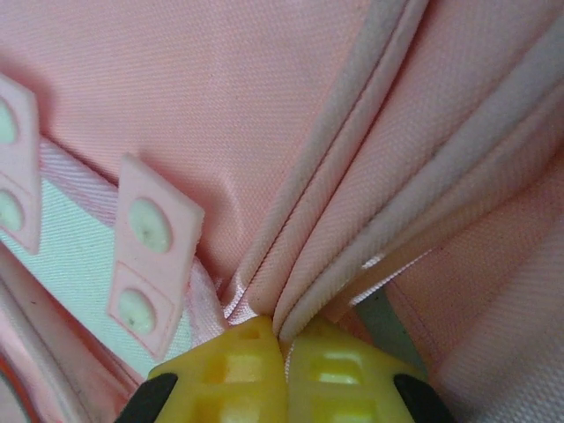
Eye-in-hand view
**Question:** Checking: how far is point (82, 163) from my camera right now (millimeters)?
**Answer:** roughly 102 mm

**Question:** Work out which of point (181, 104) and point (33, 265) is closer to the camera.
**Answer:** point (181, 104)

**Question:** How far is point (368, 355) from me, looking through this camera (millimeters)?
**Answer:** roughly 69 mm

